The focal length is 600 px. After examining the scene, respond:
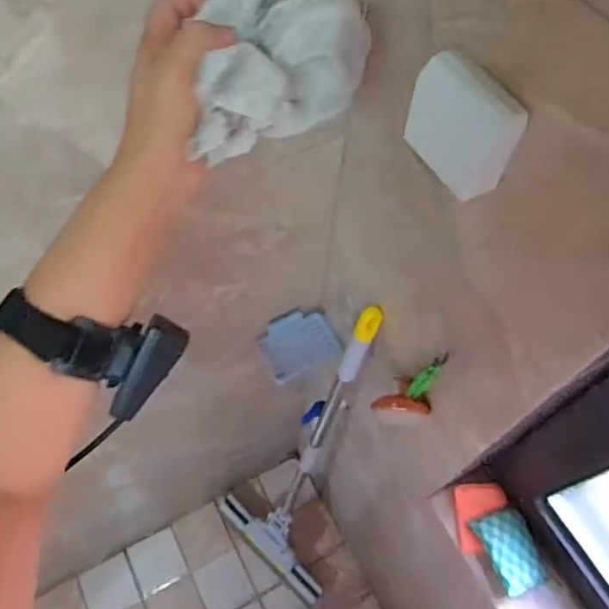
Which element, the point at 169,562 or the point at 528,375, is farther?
the point at 169,562

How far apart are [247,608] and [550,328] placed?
1.480m

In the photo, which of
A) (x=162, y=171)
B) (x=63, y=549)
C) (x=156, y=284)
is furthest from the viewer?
(x=63, y=549)

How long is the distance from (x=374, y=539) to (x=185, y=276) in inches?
40.40

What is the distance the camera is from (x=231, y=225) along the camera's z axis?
2.427 feet

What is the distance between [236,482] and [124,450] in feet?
1.105

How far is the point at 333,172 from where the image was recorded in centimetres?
74.4

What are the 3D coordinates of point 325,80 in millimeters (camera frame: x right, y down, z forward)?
(13, -142, 369)

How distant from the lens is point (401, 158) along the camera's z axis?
589 millimetres

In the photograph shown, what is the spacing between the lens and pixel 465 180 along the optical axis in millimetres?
471

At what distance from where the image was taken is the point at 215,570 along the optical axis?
172.9 centimetres

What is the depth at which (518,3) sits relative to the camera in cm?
38.8

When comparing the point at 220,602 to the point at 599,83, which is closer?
the point at 599,83

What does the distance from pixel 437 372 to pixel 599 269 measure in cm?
31.7

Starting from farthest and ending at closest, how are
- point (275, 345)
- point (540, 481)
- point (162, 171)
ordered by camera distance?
point (275, 345), point (540, 481), point (162, 171)

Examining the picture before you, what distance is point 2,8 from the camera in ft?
1.207

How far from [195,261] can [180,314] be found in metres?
0.103

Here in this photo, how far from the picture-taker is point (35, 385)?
0.337 meters

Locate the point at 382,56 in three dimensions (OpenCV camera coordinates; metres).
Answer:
(0.071, -0.228, 0.538)

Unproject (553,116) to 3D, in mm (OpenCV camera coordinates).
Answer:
(170, -130, 413)

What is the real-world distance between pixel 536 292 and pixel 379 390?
0.519m

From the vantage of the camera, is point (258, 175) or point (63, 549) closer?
point (258, 175)

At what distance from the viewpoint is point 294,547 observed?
180.5cm
